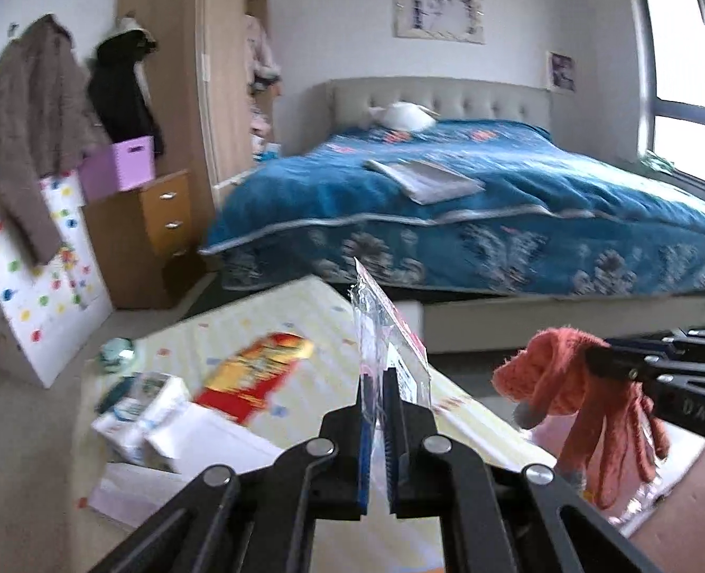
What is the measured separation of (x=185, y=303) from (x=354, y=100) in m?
1.82

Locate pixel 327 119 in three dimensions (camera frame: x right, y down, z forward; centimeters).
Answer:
(-21.2, -132.4, 234.7)

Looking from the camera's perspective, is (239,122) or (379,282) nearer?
(379,282)

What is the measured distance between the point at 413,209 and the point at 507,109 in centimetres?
223.4

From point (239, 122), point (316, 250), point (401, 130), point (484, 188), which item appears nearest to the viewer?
point (484, 188)

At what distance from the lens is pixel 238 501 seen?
62 millimetres

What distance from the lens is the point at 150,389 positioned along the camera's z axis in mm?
297

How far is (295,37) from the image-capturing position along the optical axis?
203.2cm

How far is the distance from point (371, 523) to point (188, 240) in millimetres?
1574

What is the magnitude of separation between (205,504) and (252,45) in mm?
2567

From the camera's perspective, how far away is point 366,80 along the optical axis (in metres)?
2.13

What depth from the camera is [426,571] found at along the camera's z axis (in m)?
0.16

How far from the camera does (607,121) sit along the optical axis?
1.75 meters

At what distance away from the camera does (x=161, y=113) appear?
1.26m

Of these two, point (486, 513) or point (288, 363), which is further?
point (288, 363)

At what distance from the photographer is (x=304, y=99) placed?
228.4cm

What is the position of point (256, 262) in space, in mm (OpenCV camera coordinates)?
(-207, -52, 682)

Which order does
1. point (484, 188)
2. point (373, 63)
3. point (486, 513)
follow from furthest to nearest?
point (373, 63), point (484, 188), point (486, 513)

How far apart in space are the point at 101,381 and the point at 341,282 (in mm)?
500

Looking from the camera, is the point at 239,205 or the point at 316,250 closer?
the point at 239,205

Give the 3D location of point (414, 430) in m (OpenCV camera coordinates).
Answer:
(0.017, 0.041, 0.085)

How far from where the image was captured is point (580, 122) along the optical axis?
200.8 cm

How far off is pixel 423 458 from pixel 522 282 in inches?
26.64
